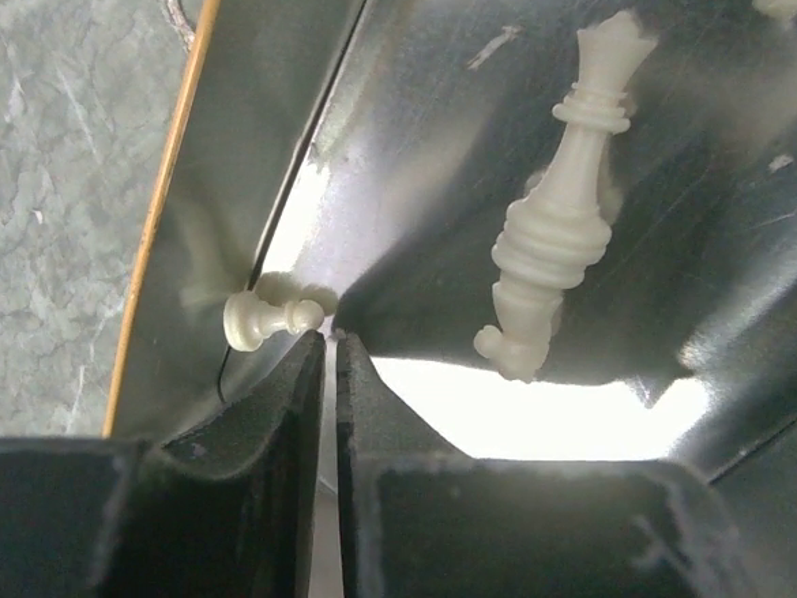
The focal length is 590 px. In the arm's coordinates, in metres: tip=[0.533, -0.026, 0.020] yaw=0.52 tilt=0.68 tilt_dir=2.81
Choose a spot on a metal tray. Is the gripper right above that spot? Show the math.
Metal tray: pixel (363, 140)
Going straight down, the gripper lands at: (346, 330)
Offset right in the picture ≈ 0.006 m
Offset up in the picture ≈ 0.050 m
Picture right, in the arm's axes = (cos(yaw), sin(yaw)) = (cos(0.52), sin(0.52)) = (0.868, 0.497)
Picture up, in the arm's axes = (-sin(yaw), cos(yaw)) = (-0.497, 0.868)
Move = offset right * picture right + offset up * picture up = 0.006 * (0.868, 0.497) + 0.050 * (-0.497, 0.868) = (-0.020, 0.046) m
Goal = tip + move = (0.533, -0.026) + (-0.020, 0.046) = (0.513, 0.020) m
Distance to move = sqrt((-0.020)^2 + 0.046^2) = 0.050 m
Lined up (within 0.02 m)? 0.050 >= 0.02, so no
